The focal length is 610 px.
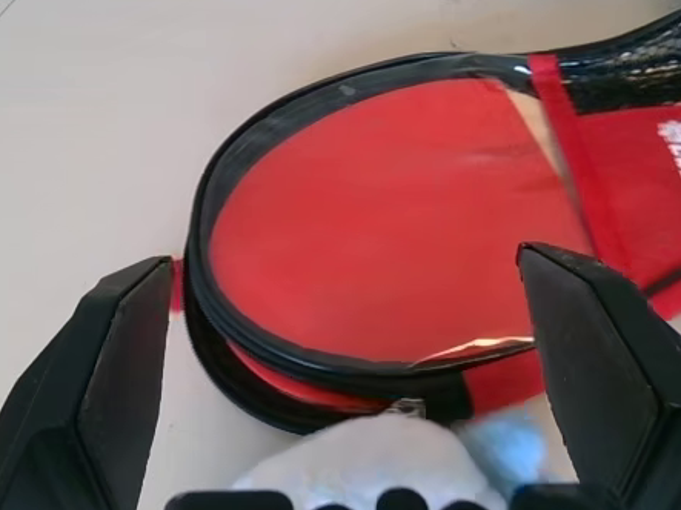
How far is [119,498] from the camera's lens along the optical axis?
0.086m

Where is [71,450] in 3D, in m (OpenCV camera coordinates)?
(-0.035, 0.025, 0.076)

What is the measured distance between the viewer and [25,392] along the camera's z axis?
0.258 ft

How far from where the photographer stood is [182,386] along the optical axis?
23.9 centimetres

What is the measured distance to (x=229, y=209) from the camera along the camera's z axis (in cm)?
25.8

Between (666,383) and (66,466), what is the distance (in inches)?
3.05

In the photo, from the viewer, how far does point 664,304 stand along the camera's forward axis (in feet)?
0.709

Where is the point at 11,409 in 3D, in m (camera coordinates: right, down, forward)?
(-0.043, 0.020, 0.076)

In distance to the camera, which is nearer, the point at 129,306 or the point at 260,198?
the point at 129,306

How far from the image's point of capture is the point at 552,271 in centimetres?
11.4

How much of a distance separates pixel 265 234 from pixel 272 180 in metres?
0.028

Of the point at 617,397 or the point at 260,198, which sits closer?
the point at 617,397

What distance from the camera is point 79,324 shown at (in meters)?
0.092

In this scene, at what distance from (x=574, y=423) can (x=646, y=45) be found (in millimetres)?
226

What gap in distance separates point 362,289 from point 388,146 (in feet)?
0.229

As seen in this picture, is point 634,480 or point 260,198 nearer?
point 634,480

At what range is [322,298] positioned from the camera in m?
0.231

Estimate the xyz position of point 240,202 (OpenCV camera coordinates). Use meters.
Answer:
(-0.043, -0.023, 0.261)

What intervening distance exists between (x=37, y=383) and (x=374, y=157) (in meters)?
0.203

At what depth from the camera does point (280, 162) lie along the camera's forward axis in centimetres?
27.1
